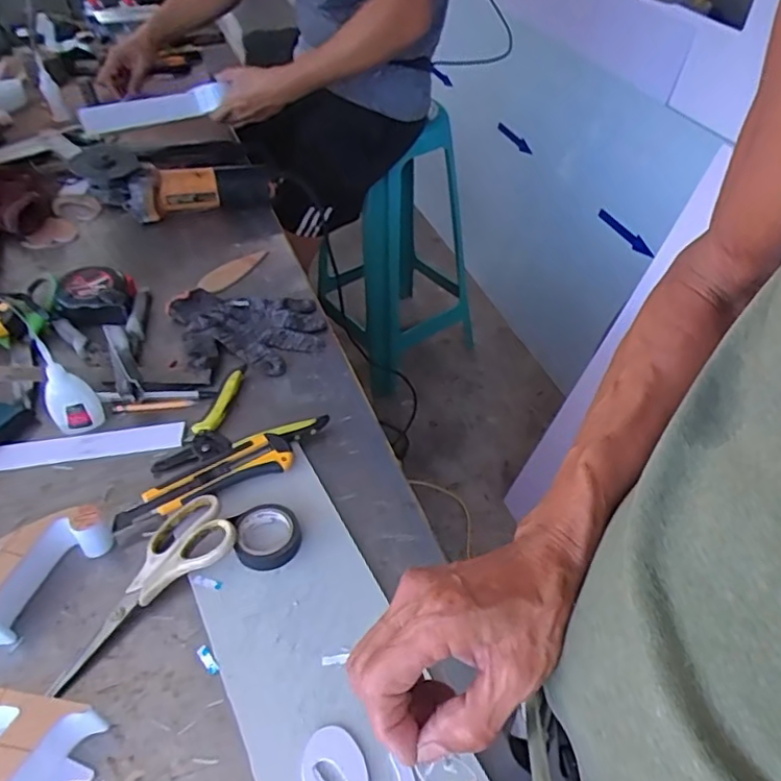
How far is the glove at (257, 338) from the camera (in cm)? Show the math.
Edge pixels: (168, 314), (327, 329)
Actual size across the line of sight ≈ 19.6 cm
Apparent size = √((327 - 168)² + (329 - 314)²) = 160 px
Focal length ≈ 620 px
Depth = focal length × actual size / apparent size = 620 × 19.6 / 160 = 76.0 cm
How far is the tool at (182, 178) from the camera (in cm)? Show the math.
Edge pixels: (73, 173), (268, 169)
Actual size across the line of sight ≈ 29.8 cm
Apparent size = √((268 - 73)² + (173 - 169)²) = 195 px
Depth = focal length × actual size / apparent size = 620 × 29.8 / 195 = 94.7 cm
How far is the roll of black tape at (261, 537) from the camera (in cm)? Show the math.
Edge pixels: (236, 537), (302, 537)
Actual size across the line of sight ≈ 5.9 cm
Apparent size = 302 - 236 = 66 px
Depth = focal length × actual size / apparent size = 620 × 5.9 / 66 = 55.4 cm
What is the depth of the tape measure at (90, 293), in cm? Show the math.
Edge pixels: (54, 294), (136, 294)
Actual size across the line of sight ≈ 10.1 cm
Apparent size = 136 - 54 = 82 px
Depth = focal length × actual size / apparent size = 620 × 10.1 / 82 = 76.4 cm
